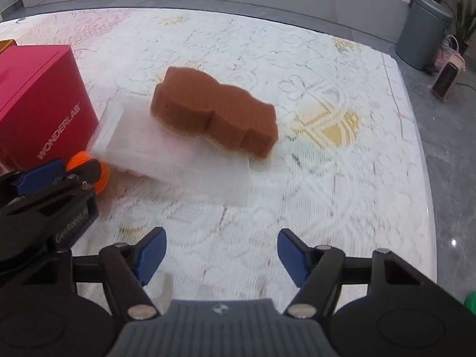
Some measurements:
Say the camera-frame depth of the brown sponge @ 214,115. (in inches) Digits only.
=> 9.0
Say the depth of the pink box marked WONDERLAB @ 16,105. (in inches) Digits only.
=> 6.1
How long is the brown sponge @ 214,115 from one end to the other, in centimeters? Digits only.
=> 11.7
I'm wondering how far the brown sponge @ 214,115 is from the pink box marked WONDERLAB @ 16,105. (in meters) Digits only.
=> 0.164
